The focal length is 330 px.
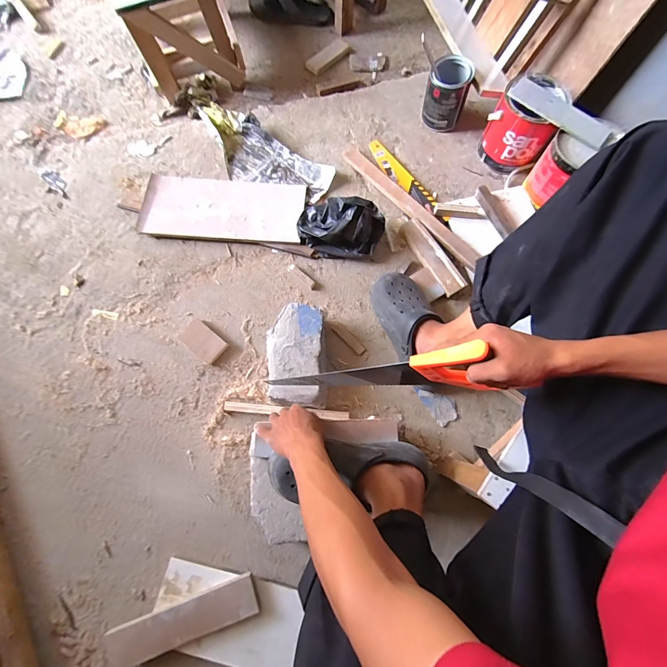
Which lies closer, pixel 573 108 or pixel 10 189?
pixel 573 108

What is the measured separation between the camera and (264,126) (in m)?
0.904

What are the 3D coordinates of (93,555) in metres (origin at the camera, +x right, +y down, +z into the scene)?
(-0.468, 0.433, 0.640)

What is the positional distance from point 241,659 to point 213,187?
100.6 cm

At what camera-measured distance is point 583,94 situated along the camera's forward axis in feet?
2.683

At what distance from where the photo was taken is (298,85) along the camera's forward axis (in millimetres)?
1004

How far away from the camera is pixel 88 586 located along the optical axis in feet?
2.055

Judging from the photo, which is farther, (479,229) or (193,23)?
(193,23)

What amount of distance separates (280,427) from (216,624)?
1.249 feet

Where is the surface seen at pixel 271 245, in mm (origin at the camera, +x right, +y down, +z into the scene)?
(-151, -217, 807)

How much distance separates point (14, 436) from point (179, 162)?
743mm

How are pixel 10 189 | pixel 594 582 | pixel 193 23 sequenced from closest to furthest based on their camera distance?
pixel 594 582, pixel 10 189, pixel 193 23

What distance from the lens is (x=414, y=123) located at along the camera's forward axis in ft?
3.065

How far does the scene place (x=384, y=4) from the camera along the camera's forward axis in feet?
3.580

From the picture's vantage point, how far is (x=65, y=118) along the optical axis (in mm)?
961

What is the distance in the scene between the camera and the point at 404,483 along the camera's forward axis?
501mm

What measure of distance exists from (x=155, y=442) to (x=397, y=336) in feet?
1.824

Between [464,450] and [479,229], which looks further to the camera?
[479,229]

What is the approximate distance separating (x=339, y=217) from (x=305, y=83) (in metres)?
0.555

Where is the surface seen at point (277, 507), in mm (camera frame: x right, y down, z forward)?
(-102, 316, 597)

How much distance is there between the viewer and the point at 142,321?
758 millimetres

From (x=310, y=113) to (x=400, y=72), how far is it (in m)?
0.368

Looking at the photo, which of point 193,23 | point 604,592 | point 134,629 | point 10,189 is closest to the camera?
point 604,592
